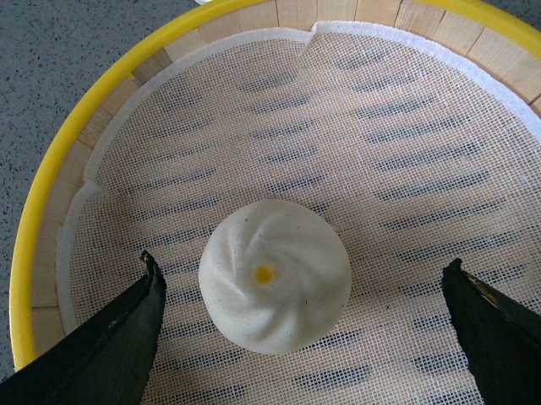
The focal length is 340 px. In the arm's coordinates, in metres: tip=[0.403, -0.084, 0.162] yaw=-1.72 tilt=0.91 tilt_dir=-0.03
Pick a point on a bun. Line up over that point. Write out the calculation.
Bun: pixel (275, 288)
Where the gripper would land: (301, 283)
Error right in the picture: about -0.008 m
Error up in the picture: about -0.001 m
Picture right, in the arm's axes = (cos(yaw), sin(yaw)) = (cos(-1.72), sin(-1.72)) = (-0.149, -0.989)
Picture up, in the arm's axes = (-sin(yaw), cos(yaw)) = (0.989, -0.149)
Move = error right * picture right + error up * picture up = -0.008 * (-0.149, -0.989) + (-0.001) * (0.989, -0.149) = (0.000, 0.008) m
New position = tip + move = (0.403, -0.084) + (0.000, 0.008) = (0.403, -0.076) m
Distance to move = sqrt(0.000^2 + 0.008^2) = 0.008 m
Lined up before the move (within 0.02 m)? 0.008 < 0.02, so yes
